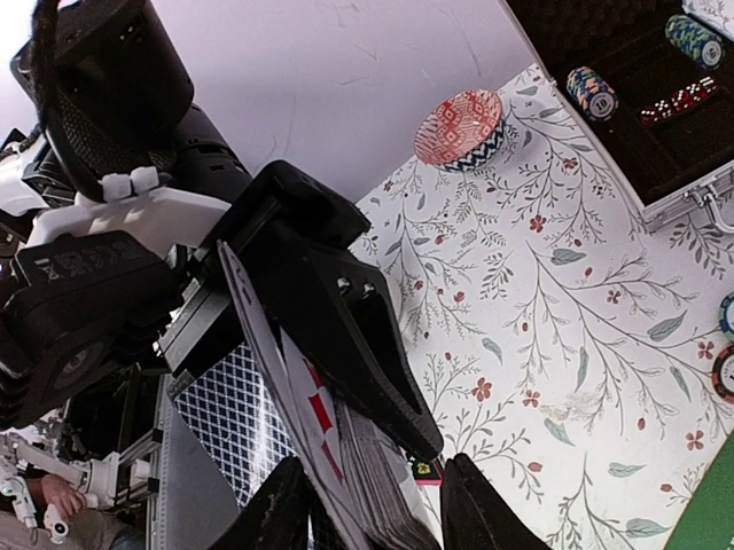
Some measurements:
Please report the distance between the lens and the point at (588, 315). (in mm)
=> around 274 millimetres
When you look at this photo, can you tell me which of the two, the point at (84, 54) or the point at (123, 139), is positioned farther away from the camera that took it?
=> the point at (123, 139)
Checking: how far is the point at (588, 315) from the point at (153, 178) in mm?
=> around 300 millimetres
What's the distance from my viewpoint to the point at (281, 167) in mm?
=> around 119 millimetres
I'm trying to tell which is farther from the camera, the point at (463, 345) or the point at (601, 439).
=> the point at (463, 345)
